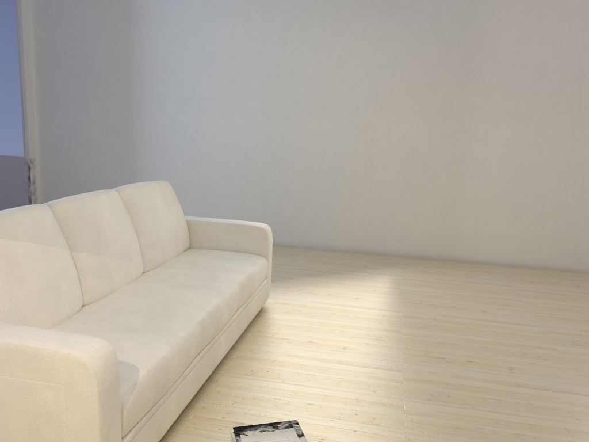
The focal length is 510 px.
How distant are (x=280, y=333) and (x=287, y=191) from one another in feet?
7.70

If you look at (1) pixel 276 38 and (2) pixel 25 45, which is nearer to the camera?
(1) pixel 276 38

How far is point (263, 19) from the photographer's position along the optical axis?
4972 mm

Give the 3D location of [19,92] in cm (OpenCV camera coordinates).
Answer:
(-292, -136, 541)

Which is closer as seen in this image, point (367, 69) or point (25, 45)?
point (367, 69)

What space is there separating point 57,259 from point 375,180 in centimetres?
342

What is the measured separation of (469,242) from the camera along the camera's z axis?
4.95 m

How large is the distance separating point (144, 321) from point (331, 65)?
11.4 ft

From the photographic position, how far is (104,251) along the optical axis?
8.28 ft

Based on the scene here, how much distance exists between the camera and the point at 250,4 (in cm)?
497

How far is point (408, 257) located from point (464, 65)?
1.88 m

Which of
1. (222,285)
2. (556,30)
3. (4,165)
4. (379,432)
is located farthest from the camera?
(4,165)

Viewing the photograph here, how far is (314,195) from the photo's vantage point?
5.18 metres

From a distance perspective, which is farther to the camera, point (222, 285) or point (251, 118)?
point (251, 118)

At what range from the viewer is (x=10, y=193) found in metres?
5.40

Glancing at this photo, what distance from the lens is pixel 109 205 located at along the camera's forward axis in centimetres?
269

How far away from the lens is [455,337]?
3141mm

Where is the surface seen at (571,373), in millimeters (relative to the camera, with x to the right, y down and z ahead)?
(1484, 815, 2733)

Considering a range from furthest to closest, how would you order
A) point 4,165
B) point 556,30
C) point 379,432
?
point 4,165
point 556,30
point 379,432

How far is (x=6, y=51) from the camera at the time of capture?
5199 millimetres

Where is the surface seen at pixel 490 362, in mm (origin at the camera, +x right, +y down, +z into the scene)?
(1087, 781, 2822)

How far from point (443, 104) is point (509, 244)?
1474 mm

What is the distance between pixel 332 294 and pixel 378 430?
175cm
